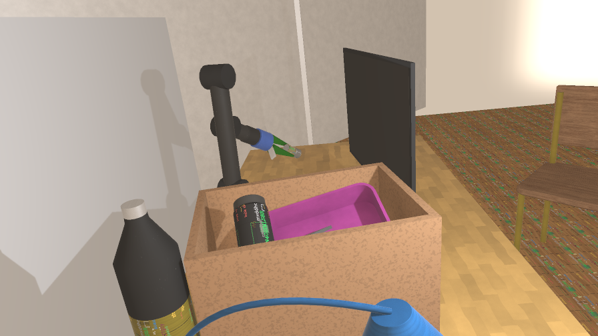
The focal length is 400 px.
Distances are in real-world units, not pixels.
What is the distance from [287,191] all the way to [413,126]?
27.6cm

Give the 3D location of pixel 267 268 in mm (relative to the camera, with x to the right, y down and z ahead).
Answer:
(-46, 146, 581)

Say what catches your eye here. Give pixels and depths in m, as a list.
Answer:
- bottle (152, 277): 0.528 m
- monitor (382, 111): 0.922 m
- battery (292, 151): 1.374 m

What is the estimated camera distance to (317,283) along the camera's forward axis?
1.978 ft

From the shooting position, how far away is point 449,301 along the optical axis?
0.742 meters

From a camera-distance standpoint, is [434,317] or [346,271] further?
[434,317]

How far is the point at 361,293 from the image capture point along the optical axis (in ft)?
2.039

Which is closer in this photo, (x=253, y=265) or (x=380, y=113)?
(x=253, y=265)

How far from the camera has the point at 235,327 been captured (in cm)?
60.7

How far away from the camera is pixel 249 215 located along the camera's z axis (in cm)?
65.8

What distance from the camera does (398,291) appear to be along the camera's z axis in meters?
0.631

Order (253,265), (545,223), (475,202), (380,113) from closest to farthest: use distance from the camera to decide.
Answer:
(253,265) → (380,113) → (475,202) → (545,223)

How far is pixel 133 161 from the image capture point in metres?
1.261

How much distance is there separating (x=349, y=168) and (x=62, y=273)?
678 millimetres

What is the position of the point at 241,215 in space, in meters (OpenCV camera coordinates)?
(-0.095, 0.078, 0.662)

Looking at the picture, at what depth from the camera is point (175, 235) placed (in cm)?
153.4

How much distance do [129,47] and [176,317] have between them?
3.340ft

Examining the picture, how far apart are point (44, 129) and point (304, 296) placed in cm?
68.6
